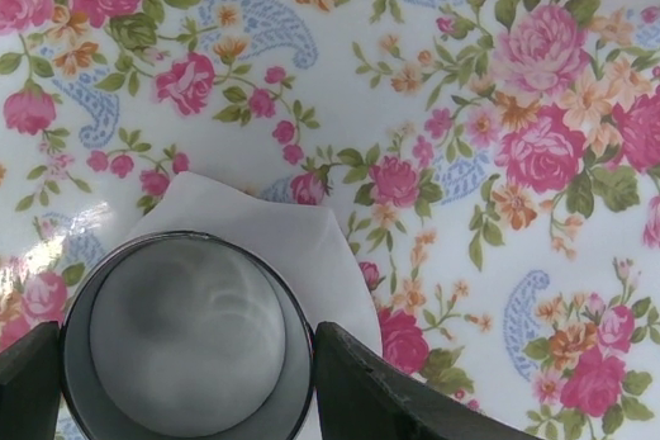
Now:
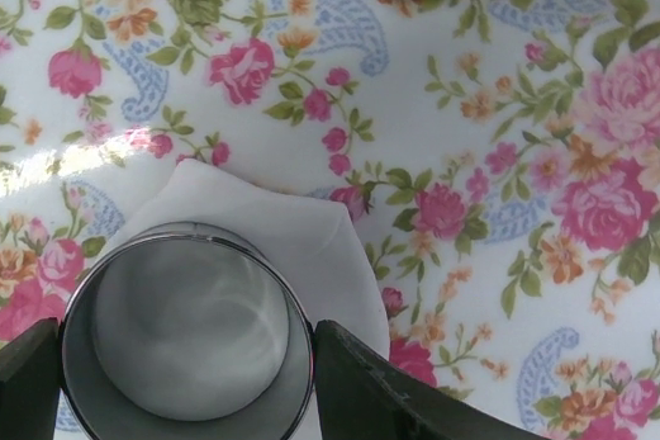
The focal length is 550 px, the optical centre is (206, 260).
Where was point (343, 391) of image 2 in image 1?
on the gripper
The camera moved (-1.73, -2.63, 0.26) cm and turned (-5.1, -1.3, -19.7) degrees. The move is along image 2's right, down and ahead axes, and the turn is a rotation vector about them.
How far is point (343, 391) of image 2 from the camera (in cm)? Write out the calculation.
In image 1: it moves with the camera, so can't triangulate
Estimated depth ~ 11.6 cm
